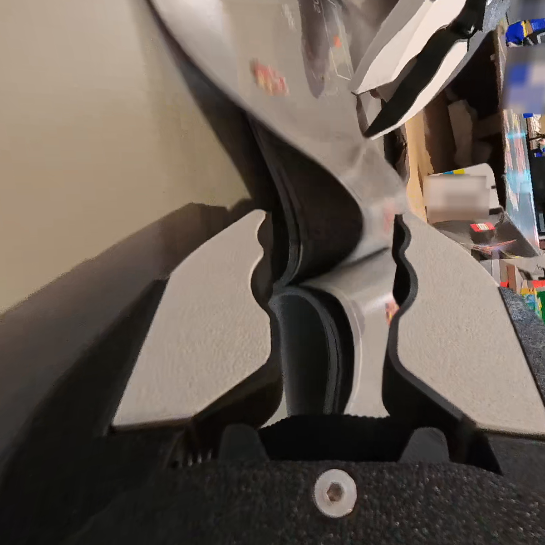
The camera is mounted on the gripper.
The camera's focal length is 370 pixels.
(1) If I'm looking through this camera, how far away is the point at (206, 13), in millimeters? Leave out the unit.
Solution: 160
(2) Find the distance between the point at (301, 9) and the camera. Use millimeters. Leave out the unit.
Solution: 211
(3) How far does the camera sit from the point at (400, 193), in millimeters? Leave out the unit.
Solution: 238
